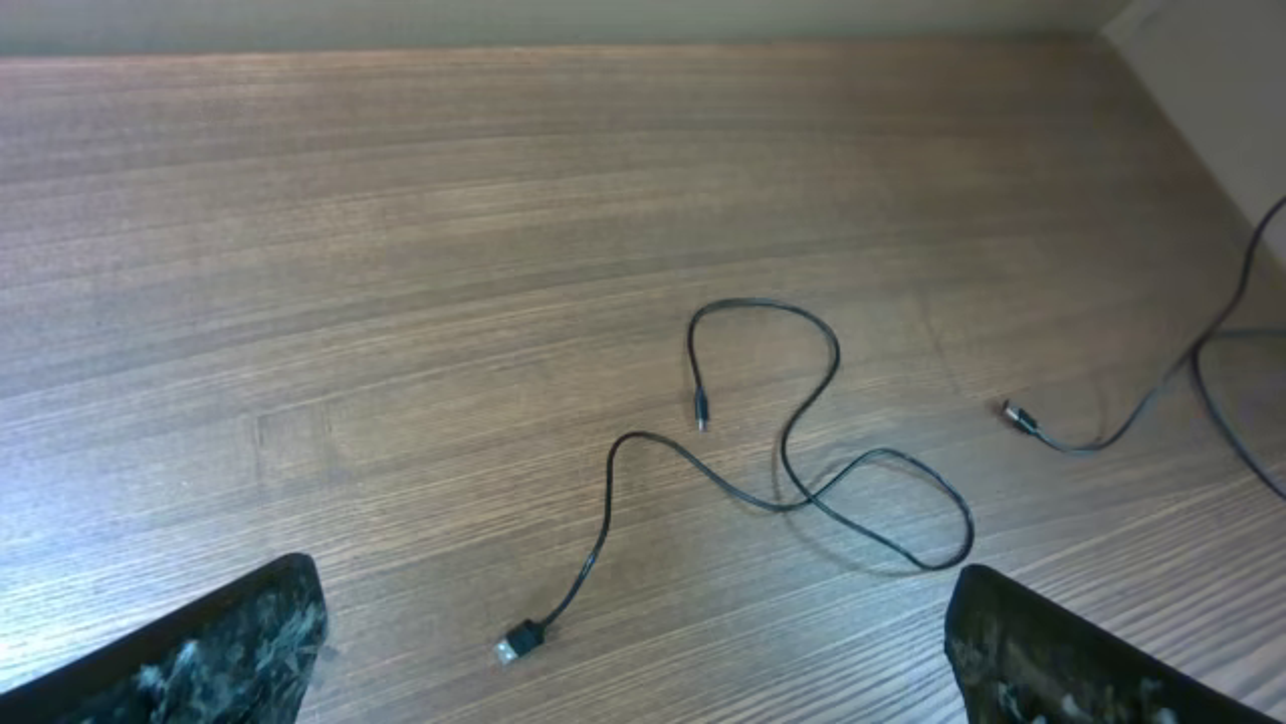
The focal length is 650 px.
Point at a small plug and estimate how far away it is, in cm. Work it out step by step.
Pixel: (525, 636)
Opposite edges: (499, 657), (541, 625)
Apparent size = sqrt((541 - 499)^2 + (657 - 625)^2) = 53 px
Physical size ≈ 2.7 cm
Distance = focal length * physical size / apparent size = 650 * 2.7 / 53 = 33.1 cm
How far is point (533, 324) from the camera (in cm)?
43.8
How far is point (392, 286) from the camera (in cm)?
42.4
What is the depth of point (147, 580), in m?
0.324
